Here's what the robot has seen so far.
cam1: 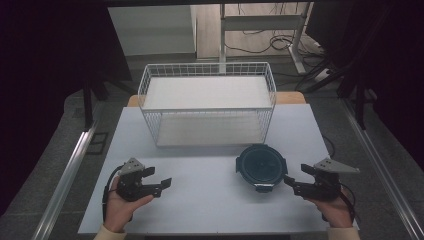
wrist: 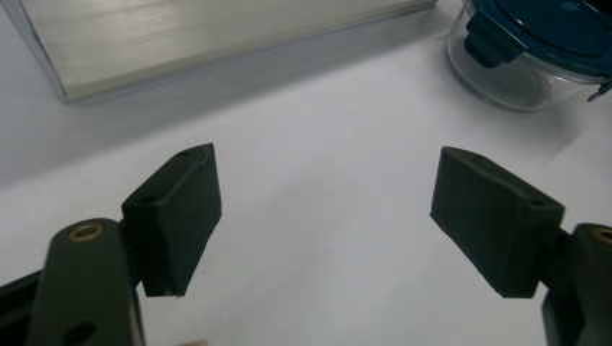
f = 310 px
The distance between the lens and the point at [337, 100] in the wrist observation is 258mm.
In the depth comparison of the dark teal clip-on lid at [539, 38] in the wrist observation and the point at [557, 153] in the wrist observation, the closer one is the dark teal clip-on lid at [539, 38] in the wrist observation.
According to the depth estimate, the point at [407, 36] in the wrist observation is 331mm from the camera.
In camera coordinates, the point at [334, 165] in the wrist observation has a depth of 223mm.
